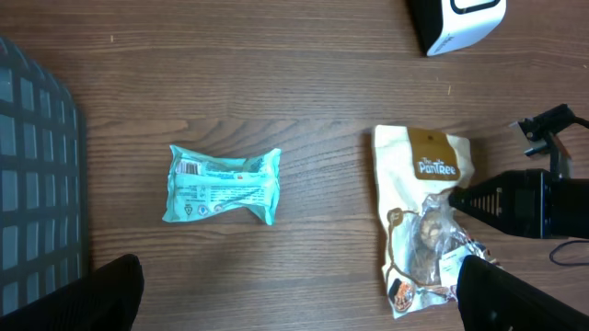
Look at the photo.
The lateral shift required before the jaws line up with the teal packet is 8.0 centimeters to the left.
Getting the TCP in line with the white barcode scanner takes 18.9 centimeters to the right and 7.2 centimeters up.
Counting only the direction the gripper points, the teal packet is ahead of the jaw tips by 20.7 centimeters.
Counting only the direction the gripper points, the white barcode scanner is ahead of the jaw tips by 31.6 centimeters.
